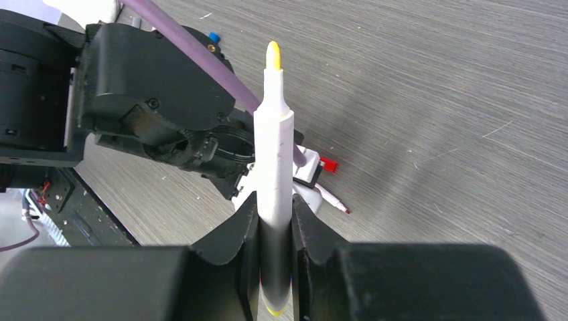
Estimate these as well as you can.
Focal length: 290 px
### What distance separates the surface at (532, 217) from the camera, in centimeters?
Maybe 26.2 cm.

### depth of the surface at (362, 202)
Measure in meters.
0.329 m or so.

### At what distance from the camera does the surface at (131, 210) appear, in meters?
Depth: 0.486 m.

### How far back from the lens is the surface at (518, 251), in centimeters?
Depth: 26.4 cm.

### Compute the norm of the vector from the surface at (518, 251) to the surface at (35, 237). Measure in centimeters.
Best guess: 80.0 cm.

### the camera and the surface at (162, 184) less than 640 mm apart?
yes

